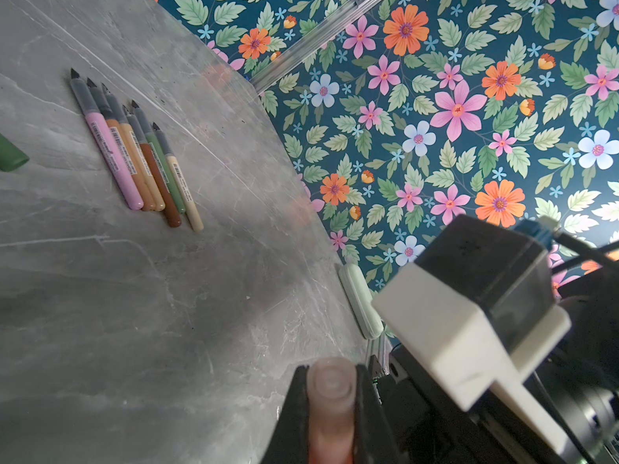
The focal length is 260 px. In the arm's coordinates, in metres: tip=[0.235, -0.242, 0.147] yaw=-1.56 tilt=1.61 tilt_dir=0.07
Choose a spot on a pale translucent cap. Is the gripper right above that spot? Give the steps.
Pale translucent cap: pixel (330, 421)
Where the gripper would land: (331, 383)
Error right in the image ≈ -0.012 m
Error up in the image ≈ -0.022 m
Image right, in the arm's axes = (cos(yaw), sin(yaw)) = (cos(-1.56), sin(-1.56)) = (0.011, -1.000)
Image up, in the arm's axes = (-sin(yaw), cos(yaw)) = (1.000, 0.011)
Move = error right · image right + error up · image up = -0.012 · (0.011, -1.000) + (-0.022) · (1.000, 0.011) = (-0.022, 0.012) m
New position = tip + move = (0.235, -0.242) + (-0.022, 0.012) = (0.213, -0.230) m
Distance to move = √((-0.022)² + 0.012²) = 0.025 m
Lined up (within 0.02 m)? 0.025 ≥ 0.02, so no
